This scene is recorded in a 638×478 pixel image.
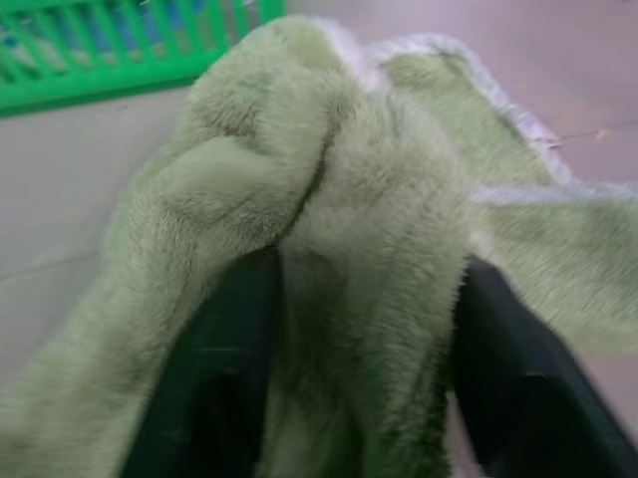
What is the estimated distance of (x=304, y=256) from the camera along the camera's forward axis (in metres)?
0.093

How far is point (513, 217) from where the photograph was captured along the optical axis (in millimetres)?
115

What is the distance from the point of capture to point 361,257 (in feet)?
0.266

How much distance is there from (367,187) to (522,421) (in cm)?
5.2

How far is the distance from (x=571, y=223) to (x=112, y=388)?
125mm

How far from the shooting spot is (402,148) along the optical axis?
8.5cm

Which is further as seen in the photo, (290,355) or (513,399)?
(290,355)

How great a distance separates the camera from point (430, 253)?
0.236 feet

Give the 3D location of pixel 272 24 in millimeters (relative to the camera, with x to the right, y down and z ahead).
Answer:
(-13, -60, 108)

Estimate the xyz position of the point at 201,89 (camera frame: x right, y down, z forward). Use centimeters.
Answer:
(-3.3, -4.2, 10.9)

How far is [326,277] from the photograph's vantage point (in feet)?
0.290

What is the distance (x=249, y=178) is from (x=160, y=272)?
0.028 m

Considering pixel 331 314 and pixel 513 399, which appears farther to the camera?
pixel 331 314

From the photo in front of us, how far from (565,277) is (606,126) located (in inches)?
3.22

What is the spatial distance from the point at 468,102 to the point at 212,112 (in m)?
0.106

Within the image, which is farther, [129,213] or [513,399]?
[129,213]

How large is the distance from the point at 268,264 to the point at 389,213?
2.8 cm

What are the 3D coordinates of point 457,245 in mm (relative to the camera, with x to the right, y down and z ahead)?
(26, 1, 73)

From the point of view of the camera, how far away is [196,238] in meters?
0.090

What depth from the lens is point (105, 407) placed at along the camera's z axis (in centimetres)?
8.2

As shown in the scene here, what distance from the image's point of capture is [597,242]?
0.107m
